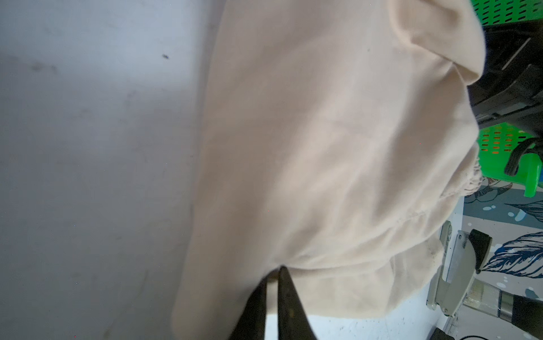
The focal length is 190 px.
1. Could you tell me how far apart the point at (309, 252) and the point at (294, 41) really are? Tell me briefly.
About 94 mm, straight-line.
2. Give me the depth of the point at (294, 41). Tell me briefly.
Somewhere near 74 mm.
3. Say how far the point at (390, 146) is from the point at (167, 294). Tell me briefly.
roughly 121 mm
